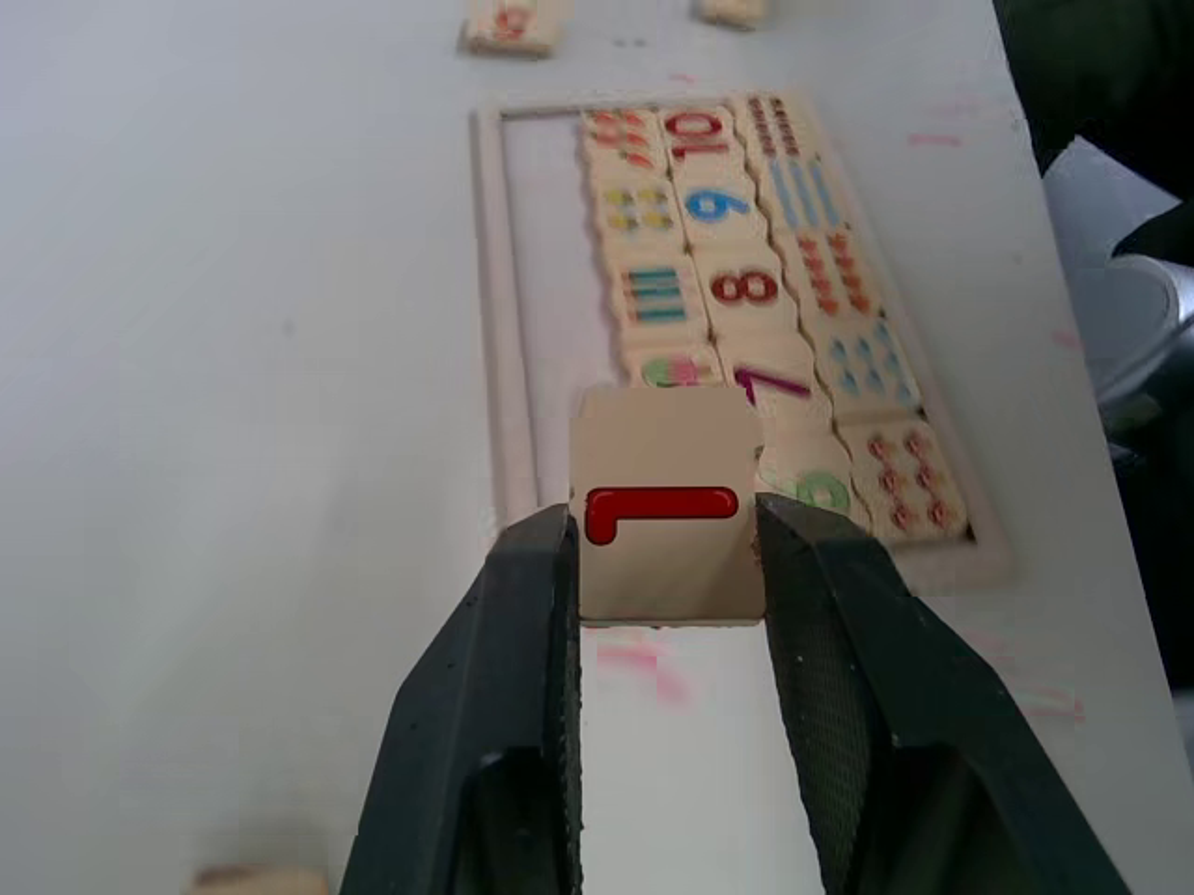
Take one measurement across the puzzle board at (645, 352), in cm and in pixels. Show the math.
True size ≈ 13.3 cm
Edge pixels: (488, 362), (917, 336)
Size in pixels = √((917 - 488)² + (362 - 336)²) = 430 px
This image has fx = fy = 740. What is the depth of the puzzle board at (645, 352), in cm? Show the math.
Depth = focal length × true size / size in pixels = 740 × 13.3 / 430 = 22.9 cm
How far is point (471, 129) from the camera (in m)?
0.269
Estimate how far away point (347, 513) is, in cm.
19.4
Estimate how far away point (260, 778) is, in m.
0.162
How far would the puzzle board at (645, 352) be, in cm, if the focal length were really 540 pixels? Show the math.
Depth = focal length × true size / size in pixels = 540 × 13.3 / 430 = 16.7 cm
